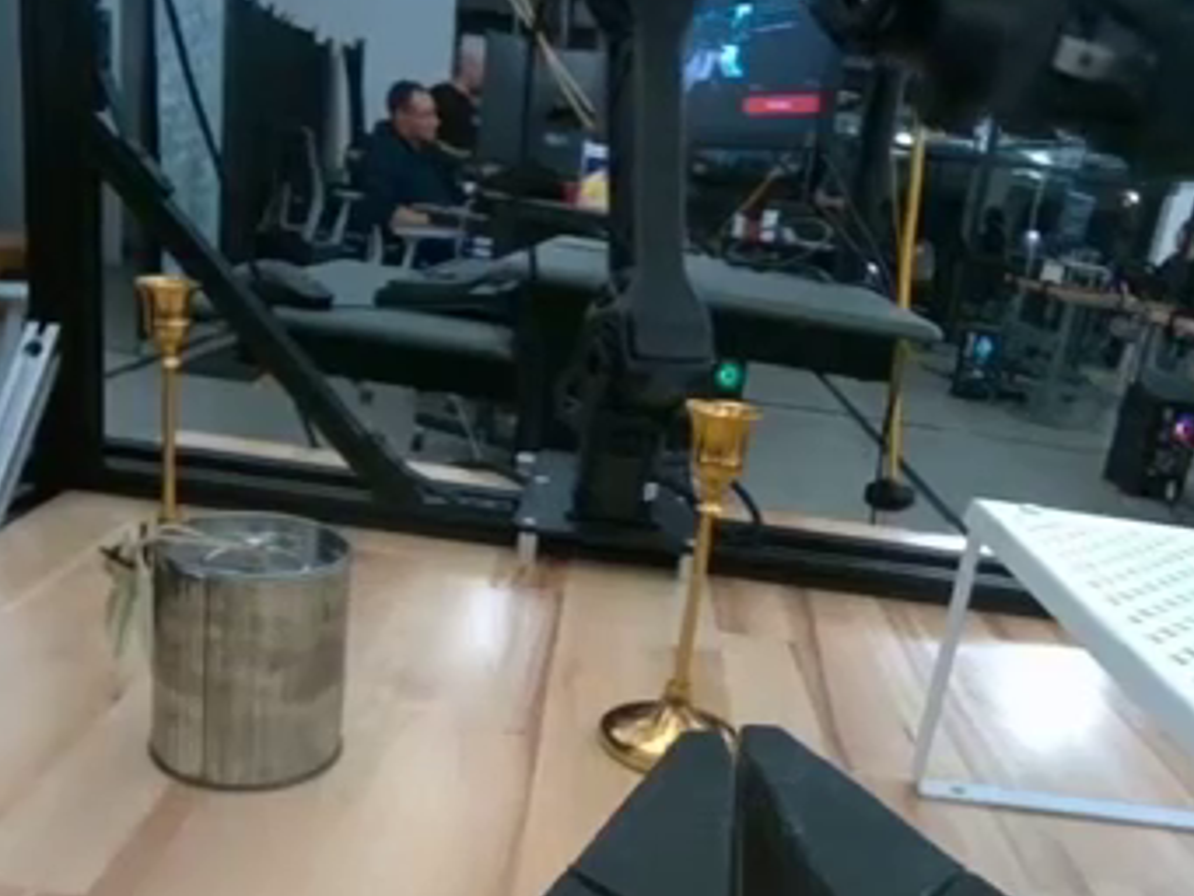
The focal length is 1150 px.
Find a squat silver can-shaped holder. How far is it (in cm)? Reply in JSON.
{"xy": [253, 568], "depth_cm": 42.7}
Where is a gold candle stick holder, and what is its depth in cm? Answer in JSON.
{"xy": [642, 726], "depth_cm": 53.1}
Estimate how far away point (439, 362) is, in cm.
116.1
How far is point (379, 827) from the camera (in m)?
0.435
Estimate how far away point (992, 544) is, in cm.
45.6
